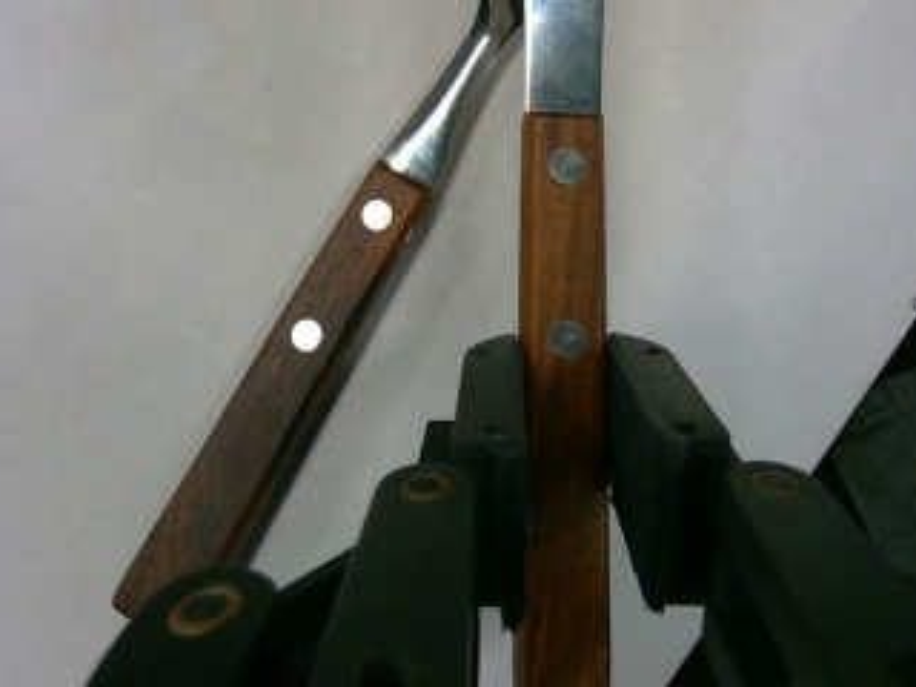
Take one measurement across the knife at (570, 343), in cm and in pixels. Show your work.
True size ≈ 1.2 cm
Opposite edges: (522, 343), (605, 343)
Size in the image = 605 - 522 = 83 px
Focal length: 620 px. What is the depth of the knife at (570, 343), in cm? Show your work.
Depth = focal length * true size / size in the image = 620 * 1.2 / 83 = 9.0 cm
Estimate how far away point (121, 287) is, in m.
0.124
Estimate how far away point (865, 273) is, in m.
0.141
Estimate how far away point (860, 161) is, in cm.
14.2
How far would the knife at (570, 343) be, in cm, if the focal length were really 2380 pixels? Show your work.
Depth = focal length * true size / size in the image = 2380 * 1.2 / 83 = 34.4 cm
